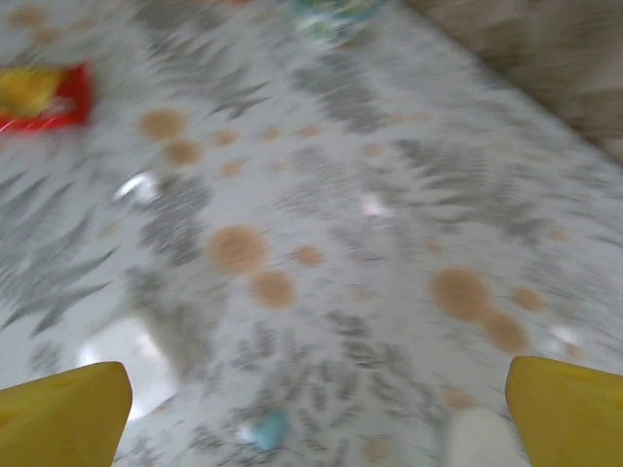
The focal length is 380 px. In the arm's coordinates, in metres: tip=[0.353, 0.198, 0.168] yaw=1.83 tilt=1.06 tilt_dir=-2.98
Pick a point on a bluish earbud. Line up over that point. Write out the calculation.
Bluish earbud: at (268, 428)
Spot straight below the gripper: (276, 444)
Gap right in the picture ~ -0.005 m
Gap up in the picture ~ 0.008 m
Picture right, in the arm's axes = (cos(yaw), sin(yaw)) = (cos(1.83), sin(1.83)) = (-0.256, 0.967)
Picture up, in the arm's axes = (-sin(yaw), cos(yaw)) = (-0.967, -0.256)
Move = gap right * picture right + gap up * picture up = -0.005 * (-0.256, 0.967) + 0.008 * (-0.967, -0.256) = (-0.006, -0.007) m
Goal = tip + move = (0.353, 0.198) + (-0.006, -0.007) = (0.347, 0.191) m
Distance to move = sqrt((-0.006)**2 + (-0.007)**2) = 0.009 m
Lined up before the move (within 0.02 m)? 0.009 < 0.02, so yes
